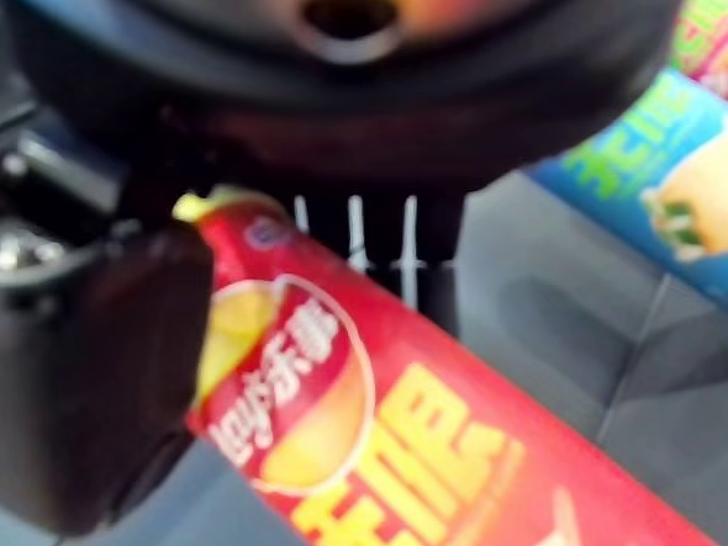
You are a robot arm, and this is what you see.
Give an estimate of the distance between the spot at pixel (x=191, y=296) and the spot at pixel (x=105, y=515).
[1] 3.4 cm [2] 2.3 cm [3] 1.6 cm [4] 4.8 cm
4
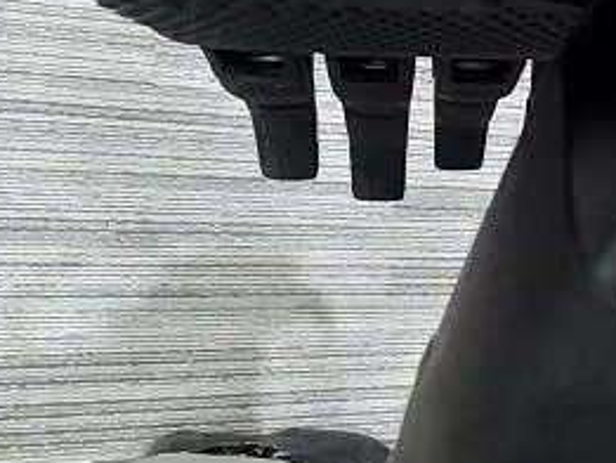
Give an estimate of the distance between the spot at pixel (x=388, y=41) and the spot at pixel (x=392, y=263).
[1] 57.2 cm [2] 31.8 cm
1
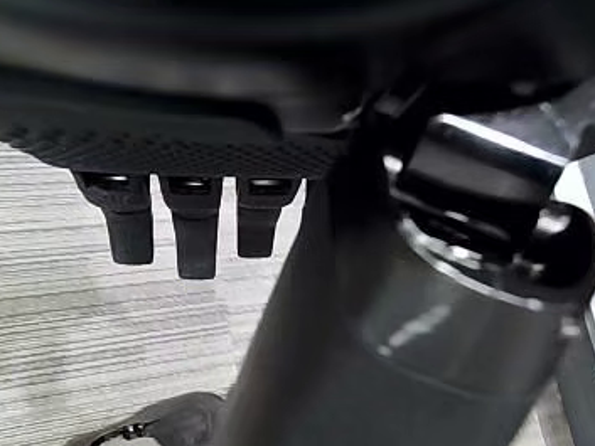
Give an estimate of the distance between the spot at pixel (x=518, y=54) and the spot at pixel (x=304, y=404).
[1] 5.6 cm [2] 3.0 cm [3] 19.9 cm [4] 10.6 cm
1
